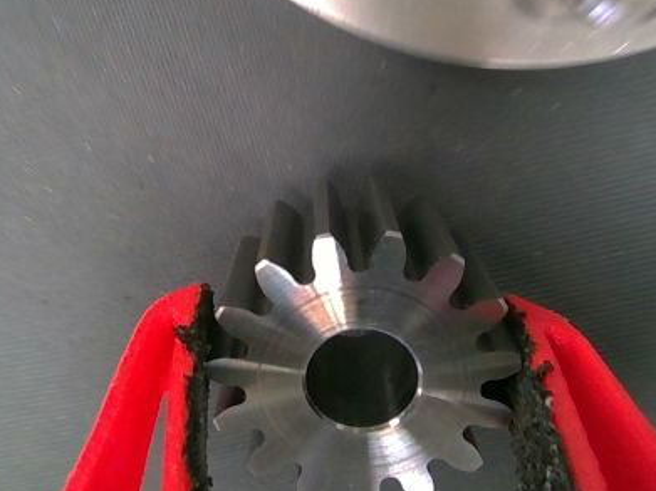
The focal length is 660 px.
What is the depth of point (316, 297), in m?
0.083
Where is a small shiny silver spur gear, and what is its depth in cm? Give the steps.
Pixel: (363, 369)
Edges: (218, 320), (514, 372)
Size in pixels = √((514 − 218)² + (372 − 320)²) = 301 px
Actual size ≈ 3.9 cm
Distance = focal length × actual size / size in pixels = 660 × 3.9 / 301 = 8.6 cm
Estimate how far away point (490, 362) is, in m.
0.083
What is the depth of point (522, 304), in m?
0.091
